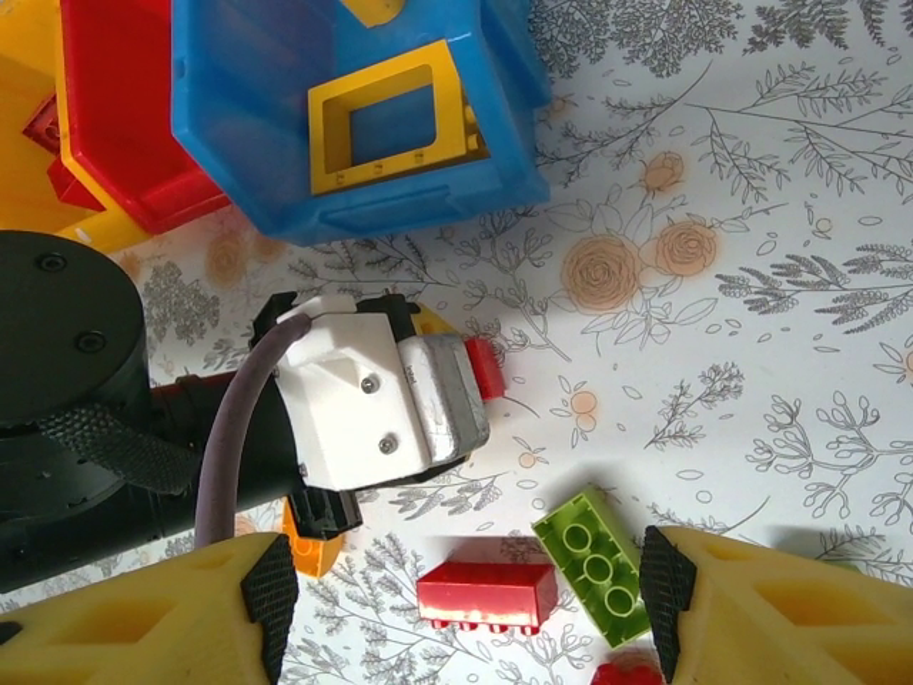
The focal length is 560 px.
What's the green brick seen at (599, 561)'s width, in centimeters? 3.5 centimeters wide.
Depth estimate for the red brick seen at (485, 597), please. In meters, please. Roughly 0.262 meters.
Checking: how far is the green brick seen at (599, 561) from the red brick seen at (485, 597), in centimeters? Approximately 5.6 centimeters.
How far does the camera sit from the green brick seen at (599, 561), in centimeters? Maybe 25.5 centimeters.
